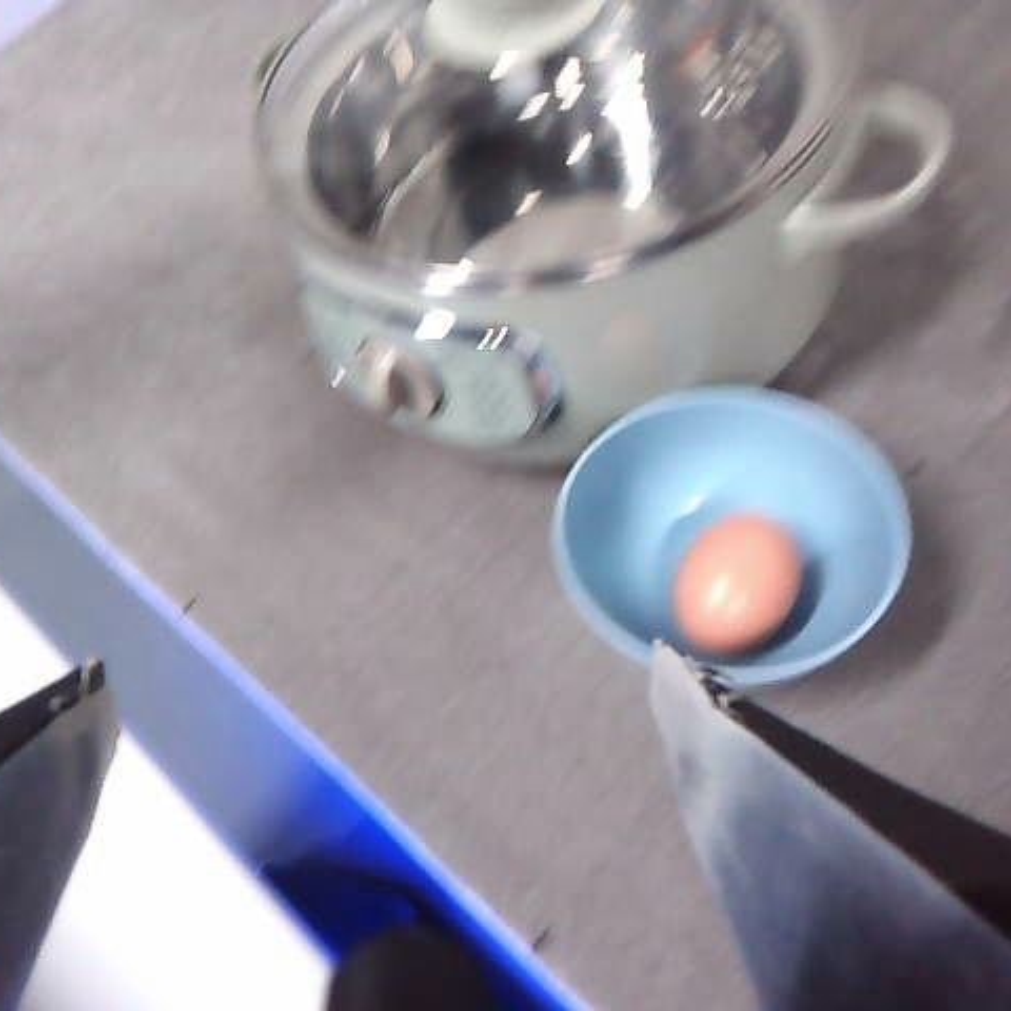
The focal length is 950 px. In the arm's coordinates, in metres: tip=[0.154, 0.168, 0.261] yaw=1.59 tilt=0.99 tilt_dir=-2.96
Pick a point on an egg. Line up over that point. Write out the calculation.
Egg: at (738, 584)
Going straight down, the gripper lands at: (544, 975)
Gap right in the image ≈ 0.085 m
Gap up in the image ≈ 0.121 m
Image right, in the arm's axes = (cos(yaw), sin(yaw)) = (cos(1.59), sin(1.59)) = (-0.019, 1.000)
Image up, in the arm's axes = (-sin(yaw), cos(yaw)) = (-1.000, -0.019)
Move = gap right × image right + gap up × image up = 0.085 × (-0.019, 1.000) + 0.121 × (-1.000, -0.019) = (-0.123, 0.083) m
New position = tip + move = (0.154, 0.168) + (-0.123, 0.083) = (0.031, 0.251) m
Distance to move = √((-0.123)² + 0.083²) = 0.148 m
Lined up before the move (within 0.02 m)? 0.148 ≥ 0.02, so no
